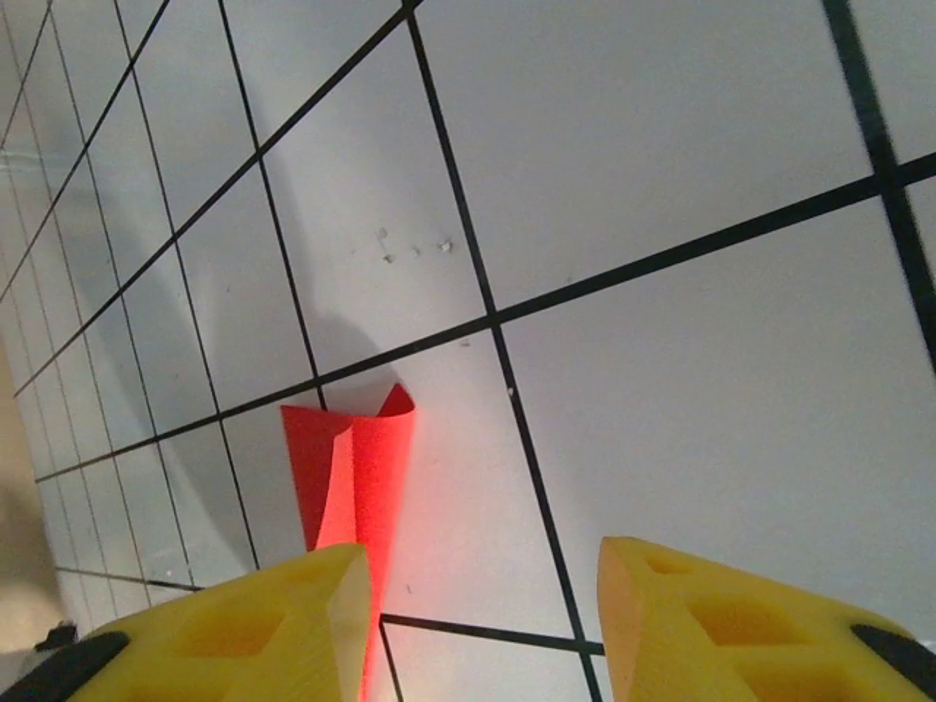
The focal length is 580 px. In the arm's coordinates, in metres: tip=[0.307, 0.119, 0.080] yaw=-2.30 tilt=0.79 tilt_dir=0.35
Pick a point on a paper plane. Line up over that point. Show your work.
Paper plane: pixel (359, 468)
Where the gripper would land: (664, 466)
Gap right in the picture ≈ -0.112 m
Gap up in the picture ≈ -0.020 m
Picture right, in the arm's axes = (cos(yaw), sin(yaw)) = (cos(-2.30), sin(-2.30)) = (-0.666, -0.746)
Picture up, in the arm's axes = (-sin(yaw), cos(yaw)) = (0.746, -0.666)
Move = gap right * picture right + gap up * picture up = -0.112 * (-0.666, -0.746) + (-0.020) * (0.746, -0.666) = (0.060, 0.097) m
Target = tip + move = (0.307, 0.119) + (0.060, 0.097) = (0.367, 0.216) m
Length of the move = sqrt(0.060^2 + 0.097^2) = 0.114 m
Lined up before moving (within 0.02 m)? 0.114 >= 0.02, so no
